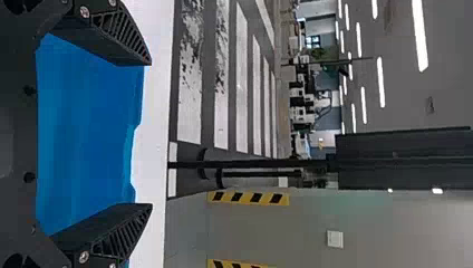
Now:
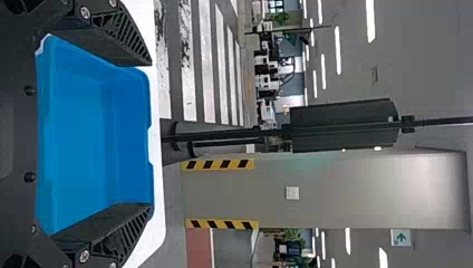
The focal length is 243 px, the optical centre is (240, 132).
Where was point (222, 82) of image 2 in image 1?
[256, 111]
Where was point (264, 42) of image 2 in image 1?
[300, 75]
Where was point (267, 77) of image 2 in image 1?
[302, 110]
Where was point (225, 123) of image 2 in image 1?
[258, 154]
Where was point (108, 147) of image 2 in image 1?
[64, 155]
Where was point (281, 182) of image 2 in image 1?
[321, 225]
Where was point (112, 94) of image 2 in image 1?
[85, 71]
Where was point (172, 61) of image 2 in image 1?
[205, 85]
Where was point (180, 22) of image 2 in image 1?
[216, 48]
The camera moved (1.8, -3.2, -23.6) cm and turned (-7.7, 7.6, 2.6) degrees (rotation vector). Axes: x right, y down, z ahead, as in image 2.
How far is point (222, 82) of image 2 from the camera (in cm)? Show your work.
Same point in image 1: (256, 111)
Lens distortion: small
Corrected for the turn = (256, 111) rotated by (7.7, -7.6, -2.6) degrees = (222, 77)
Disparity in y = 77 - 82 = -5 px, too small to triangulate
Depth by eye ≈ 463.2 cm
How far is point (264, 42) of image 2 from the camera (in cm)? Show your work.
Same point in image 1: (300, 75)
Lens distortion: small
Corrected for the turn = (300, 75) rotated by (7.7, -7.6, -2.6) degrees = (265, 39)
Disparity in y = 39 - 42 = -3 px, too small to triangulate
Depth by eye ≈ 972.7 cm
